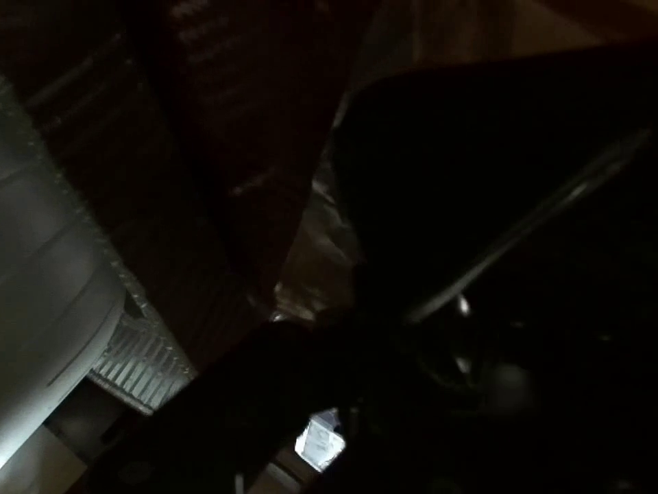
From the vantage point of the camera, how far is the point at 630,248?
0.420ft

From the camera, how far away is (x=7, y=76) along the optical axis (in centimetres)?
13.5

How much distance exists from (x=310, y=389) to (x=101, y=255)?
0.528 feet

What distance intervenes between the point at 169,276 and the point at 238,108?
7.2 cm

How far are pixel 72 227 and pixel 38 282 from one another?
2.6 cm

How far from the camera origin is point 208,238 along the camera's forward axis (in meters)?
0.235

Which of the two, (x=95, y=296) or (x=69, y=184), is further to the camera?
(x=95, y=296)

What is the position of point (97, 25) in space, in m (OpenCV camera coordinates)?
(-0.079, -0.076, 0.170)

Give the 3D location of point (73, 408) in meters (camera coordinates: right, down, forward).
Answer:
(-1.616, 1.021, 3.136)

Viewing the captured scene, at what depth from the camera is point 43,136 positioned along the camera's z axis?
0.473 ft

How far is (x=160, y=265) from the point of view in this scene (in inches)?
7.67

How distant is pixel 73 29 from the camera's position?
15.9cm

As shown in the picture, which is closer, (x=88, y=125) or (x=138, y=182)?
(x=88, y=125)

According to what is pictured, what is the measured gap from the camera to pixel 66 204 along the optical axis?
20.0cm

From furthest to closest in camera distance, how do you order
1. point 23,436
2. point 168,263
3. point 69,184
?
point 23,436, point 168,263, point 69,184

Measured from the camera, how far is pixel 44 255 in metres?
0.195

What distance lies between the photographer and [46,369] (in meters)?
0.208

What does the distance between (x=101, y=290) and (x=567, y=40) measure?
207mm

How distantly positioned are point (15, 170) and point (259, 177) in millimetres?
92

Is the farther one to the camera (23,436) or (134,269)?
(23,436)

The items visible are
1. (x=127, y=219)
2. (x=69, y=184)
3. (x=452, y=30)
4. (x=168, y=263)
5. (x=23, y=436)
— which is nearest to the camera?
(x=452, y=30)

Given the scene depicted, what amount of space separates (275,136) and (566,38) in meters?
0.106

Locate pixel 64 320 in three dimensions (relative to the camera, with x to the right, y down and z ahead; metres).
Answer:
(-0.113, 0.031, 0.211)
